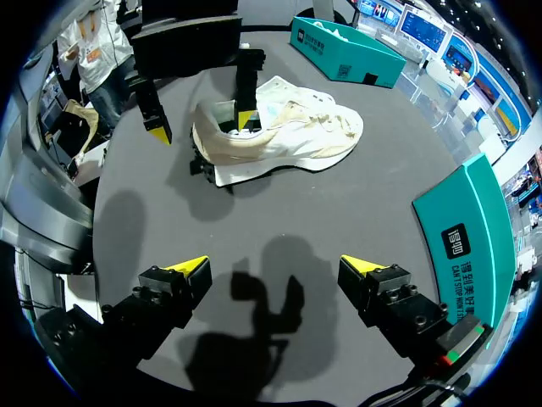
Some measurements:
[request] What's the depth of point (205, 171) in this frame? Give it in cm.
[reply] 27.3
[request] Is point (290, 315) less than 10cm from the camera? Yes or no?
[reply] no
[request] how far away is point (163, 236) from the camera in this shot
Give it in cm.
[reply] 22.5
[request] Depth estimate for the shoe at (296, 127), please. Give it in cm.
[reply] 21.8
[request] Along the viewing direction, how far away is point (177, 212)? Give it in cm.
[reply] 24.2
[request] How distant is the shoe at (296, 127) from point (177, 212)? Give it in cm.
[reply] 20.9
